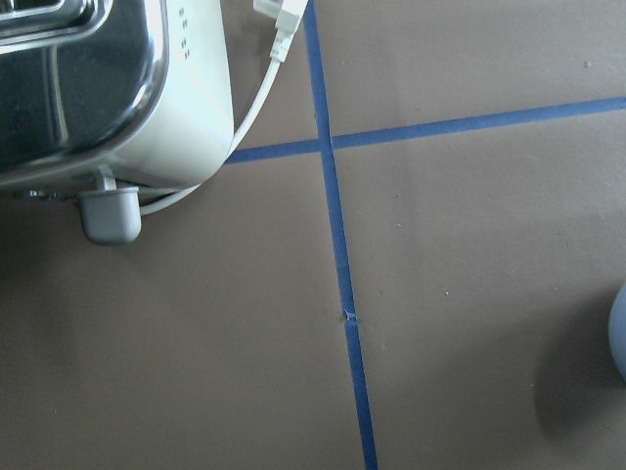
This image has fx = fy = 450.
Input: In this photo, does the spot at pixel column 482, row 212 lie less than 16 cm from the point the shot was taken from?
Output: No.
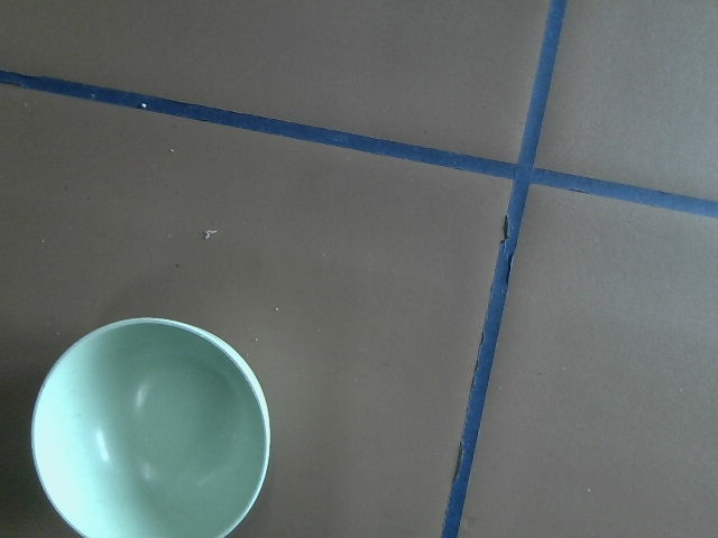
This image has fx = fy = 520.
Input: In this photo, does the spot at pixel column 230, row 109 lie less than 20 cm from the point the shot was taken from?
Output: No.
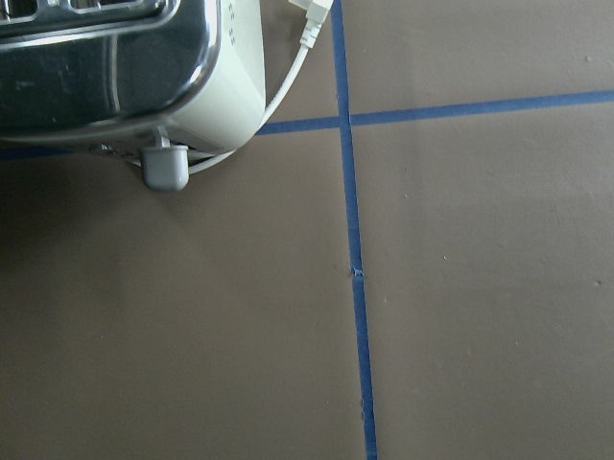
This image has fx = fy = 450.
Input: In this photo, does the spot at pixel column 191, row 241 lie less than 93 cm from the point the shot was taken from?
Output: Yes.
